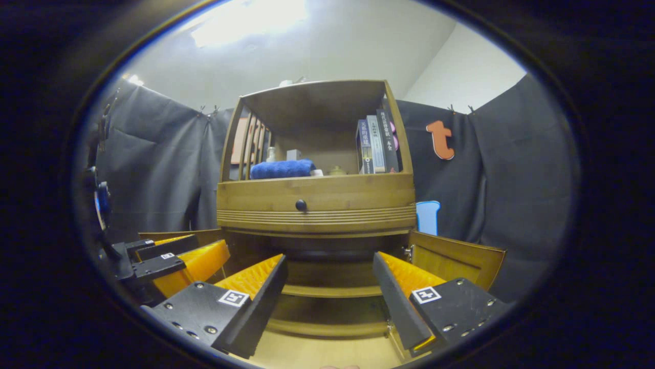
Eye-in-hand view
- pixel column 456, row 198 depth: 28.7 inches
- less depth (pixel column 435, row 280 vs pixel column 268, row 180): pixel column 435, row 280
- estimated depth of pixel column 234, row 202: 9.9 inches
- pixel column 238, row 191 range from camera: 10.0 inches
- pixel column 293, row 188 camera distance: 9.7 inches
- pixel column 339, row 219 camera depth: 9.3 inches
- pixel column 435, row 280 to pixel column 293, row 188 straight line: 8.8 inches
